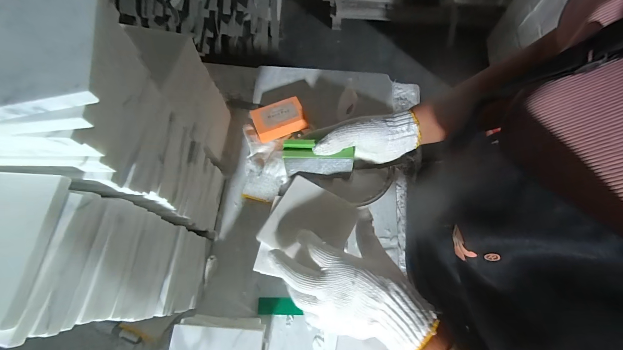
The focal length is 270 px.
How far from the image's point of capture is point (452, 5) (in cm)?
158.3

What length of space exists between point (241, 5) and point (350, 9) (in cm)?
70.7

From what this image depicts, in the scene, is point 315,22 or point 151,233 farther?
point 315,22

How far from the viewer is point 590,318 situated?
15.4 centimetres

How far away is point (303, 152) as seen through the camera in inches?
13.78

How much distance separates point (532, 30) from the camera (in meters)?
1.102

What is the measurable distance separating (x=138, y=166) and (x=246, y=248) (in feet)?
0.815

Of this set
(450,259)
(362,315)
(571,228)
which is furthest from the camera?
(450,259)

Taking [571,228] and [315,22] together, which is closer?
[571,228]

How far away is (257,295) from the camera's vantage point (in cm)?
41.7

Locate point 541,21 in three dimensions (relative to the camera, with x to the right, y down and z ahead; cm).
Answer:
(91.9, -61.4, 107.4)

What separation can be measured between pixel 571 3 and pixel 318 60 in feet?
5.557

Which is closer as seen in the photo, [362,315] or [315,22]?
[362,315]

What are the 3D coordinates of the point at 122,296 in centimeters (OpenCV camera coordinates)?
(-17.2, 11.1, 24.5)

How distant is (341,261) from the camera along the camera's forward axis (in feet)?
0.904

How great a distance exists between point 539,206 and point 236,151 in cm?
45.1

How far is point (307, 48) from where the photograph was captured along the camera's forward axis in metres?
1.792

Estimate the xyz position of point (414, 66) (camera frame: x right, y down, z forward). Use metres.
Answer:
(0.628, -0.666, 1.649)

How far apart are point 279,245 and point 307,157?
117mm

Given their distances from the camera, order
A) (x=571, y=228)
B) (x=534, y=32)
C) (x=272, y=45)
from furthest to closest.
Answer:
(x=272, y=45) → (x=534, y=32) → (x=571, y=228)

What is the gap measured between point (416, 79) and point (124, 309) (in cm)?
180.7

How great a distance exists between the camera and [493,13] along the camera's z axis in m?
1.528

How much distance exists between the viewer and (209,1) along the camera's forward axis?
143.7 centimetres
